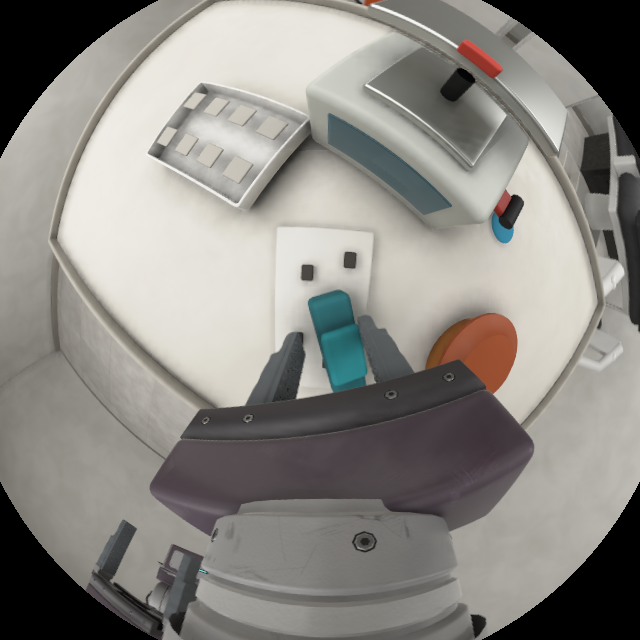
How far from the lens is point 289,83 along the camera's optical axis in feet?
0.455

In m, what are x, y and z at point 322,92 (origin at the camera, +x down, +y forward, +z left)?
(-0.149, 0.085, -0.002)

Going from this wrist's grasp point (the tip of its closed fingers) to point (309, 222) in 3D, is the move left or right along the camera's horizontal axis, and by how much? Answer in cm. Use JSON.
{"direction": "left", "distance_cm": 1.9}

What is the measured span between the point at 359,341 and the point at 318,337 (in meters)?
0.037

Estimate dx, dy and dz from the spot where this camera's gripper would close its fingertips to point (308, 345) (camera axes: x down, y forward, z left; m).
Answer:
(0.013, 0.046, 0.022)

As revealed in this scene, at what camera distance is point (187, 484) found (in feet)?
0.134

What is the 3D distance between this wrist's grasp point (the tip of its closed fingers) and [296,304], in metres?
0.055

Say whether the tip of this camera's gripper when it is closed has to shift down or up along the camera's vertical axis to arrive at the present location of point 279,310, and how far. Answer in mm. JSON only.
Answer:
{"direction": "up", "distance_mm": 24}

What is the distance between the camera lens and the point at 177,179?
179 mm

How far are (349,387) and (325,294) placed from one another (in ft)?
0.317

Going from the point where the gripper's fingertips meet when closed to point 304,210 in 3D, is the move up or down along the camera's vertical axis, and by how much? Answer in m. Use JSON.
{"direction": "up", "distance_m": 0.122}

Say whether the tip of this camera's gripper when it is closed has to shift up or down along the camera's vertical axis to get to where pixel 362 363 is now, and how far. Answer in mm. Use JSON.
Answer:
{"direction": "down", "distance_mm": 26}

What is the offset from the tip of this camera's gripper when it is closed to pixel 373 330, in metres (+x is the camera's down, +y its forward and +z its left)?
(-0.007, -0.044, -0.026)

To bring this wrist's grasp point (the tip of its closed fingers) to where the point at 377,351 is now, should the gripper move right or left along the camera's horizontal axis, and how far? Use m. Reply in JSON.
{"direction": "right", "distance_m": 0.022}

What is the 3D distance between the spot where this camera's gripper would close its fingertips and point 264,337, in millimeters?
88

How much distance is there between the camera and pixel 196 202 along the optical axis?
18.9 centimetres

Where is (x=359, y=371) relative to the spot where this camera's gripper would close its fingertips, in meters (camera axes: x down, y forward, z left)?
(0.034, 0.011, -0.028)

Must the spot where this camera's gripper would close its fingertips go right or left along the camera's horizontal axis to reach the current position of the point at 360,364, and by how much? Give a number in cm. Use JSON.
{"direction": "right", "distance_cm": 2.8}

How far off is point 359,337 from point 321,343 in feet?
0.112

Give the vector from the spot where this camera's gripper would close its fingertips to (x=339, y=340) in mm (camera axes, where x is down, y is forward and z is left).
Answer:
(3, -4, -7)
